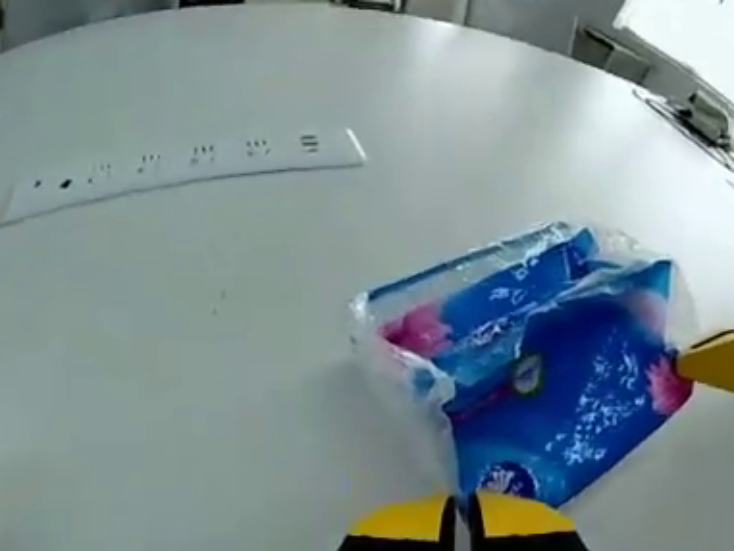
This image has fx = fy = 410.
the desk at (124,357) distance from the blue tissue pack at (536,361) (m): 0.176
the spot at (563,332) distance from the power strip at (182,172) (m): 0.252
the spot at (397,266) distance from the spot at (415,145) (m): 0.147
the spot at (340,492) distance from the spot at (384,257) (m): 0.132
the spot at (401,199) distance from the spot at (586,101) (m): 0.568
